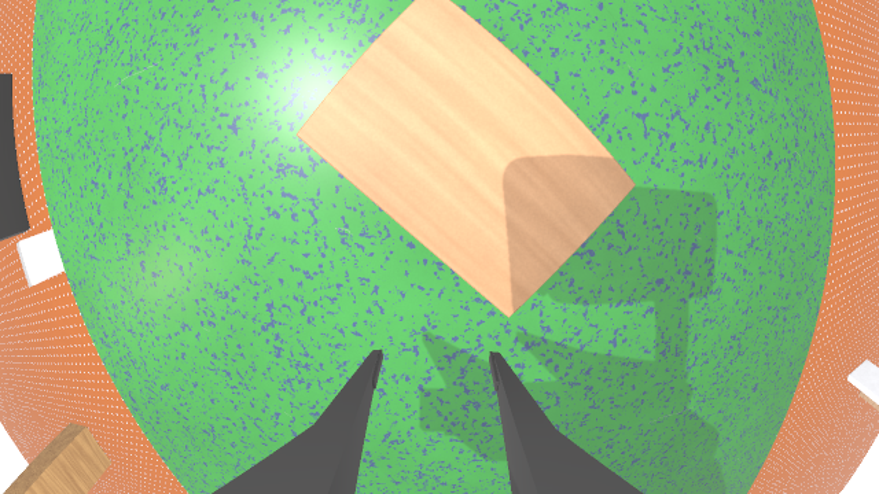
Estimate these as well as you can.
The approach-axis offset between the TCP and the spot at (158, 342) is 1.5 in.
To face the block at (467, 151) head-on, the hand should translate 0.4 in to the right and 3.0 in up.
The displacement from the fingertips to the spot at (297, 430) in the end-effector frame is 3.5 in to the left, 3.5 in down and 1.5 in forward.
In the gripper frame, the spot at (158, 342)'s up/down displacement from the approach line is 1.3 in down.
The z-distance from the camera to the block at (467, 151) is 3.8 in.
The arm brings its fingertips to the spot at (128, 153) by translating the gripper 6.9 in to the left, 3.4 in up and 1.6 in forward.
